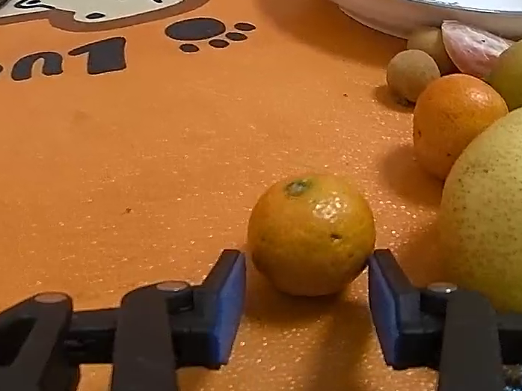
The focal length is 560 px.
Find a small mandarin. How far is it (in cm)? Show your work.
Location: (312, 235)
Edges: (247, 235), (376, 235)
Apparent size = 376 - 247 = 129 px
Real size ≈ 3.7 cm
Distance from the camera = focal length · real size / apparent size = 560 · 3.7 / 129 = 16.1 cm
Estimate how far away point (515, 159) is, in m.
0.151
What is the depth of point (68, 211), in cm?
19.3
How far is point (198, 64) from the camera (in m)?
0.291
